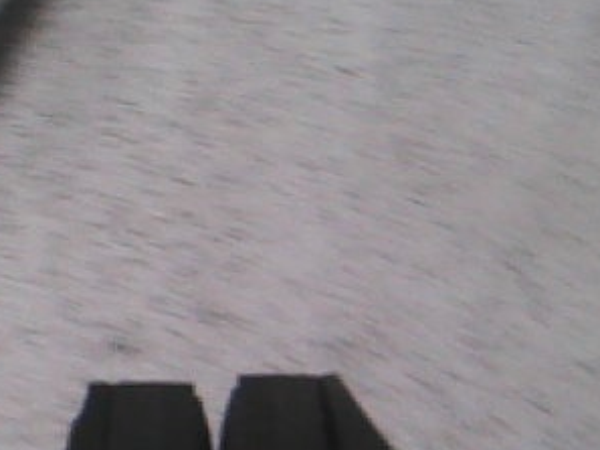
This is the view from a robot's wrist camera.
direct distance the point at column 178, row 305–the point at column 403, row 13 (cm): 16.7
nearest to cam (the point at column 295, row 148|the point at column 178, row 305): point at column 178, row 305
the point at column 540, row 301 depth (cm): 25.3
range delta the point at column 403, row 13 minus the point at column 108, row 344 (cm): 13.4
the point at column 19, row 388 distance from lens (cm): 20.9
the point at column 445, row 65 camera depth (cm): 33.2
